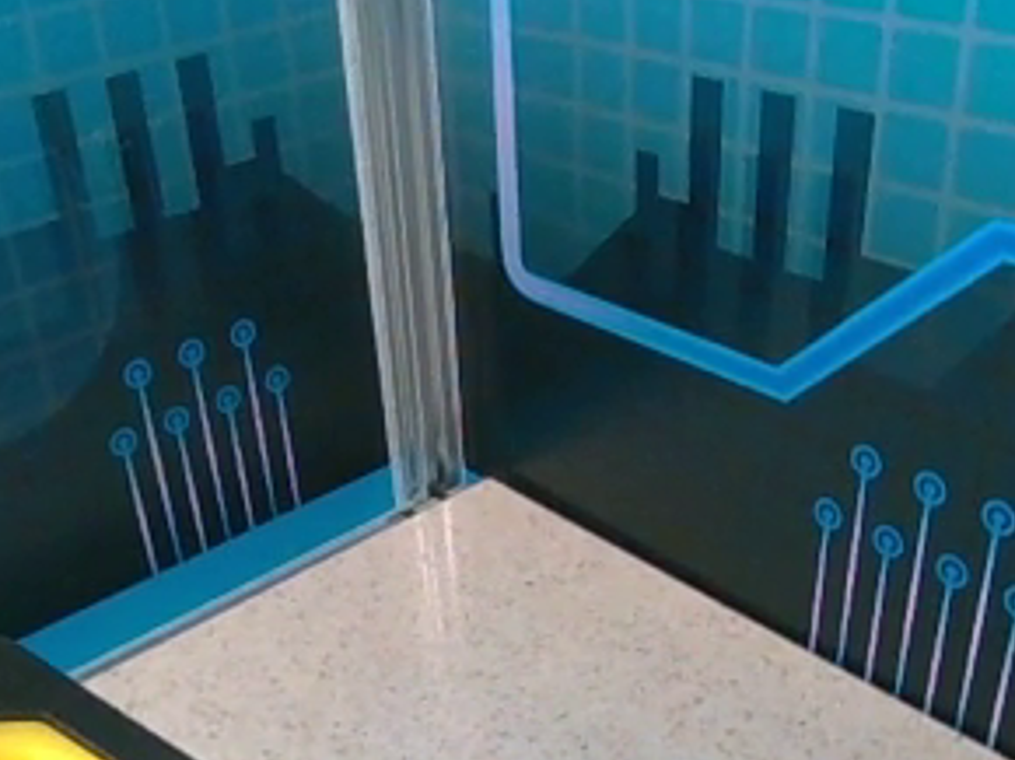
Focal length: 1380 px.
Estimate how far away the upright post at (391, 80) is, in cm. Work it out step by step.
Actual span ≈ 5.3 cm
Opposite edges: (348, 84), (436, 77)
Span in pixels = √((436 - 348)² + (84 - 77)²) = 88 px
Distance = focal length × actual span / span in pixels = 1380 × 5.3 / 88 = 83.1 cm
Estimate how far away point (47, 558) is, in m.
0.823
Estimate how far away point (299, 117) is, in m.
0.818
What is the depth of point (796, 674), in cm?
73.9
